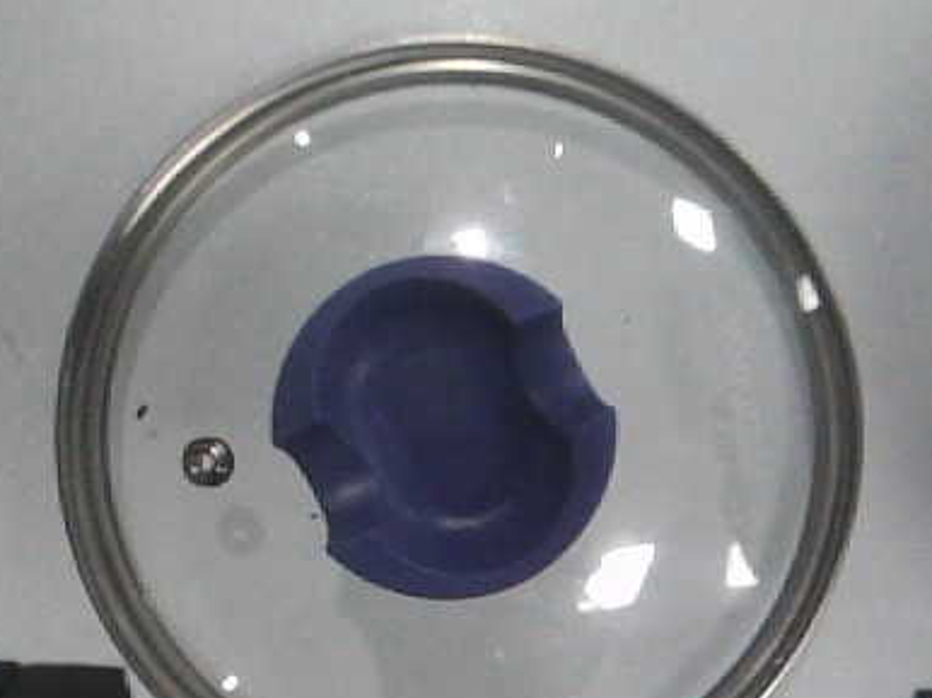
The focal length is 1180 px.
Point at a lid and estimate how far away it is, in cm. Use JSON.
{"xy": [457, 419], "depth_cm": 21.2}
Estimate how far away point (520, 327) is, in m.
0.206
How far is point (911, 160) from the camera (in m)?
0.265
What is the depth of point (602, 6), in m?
0.266
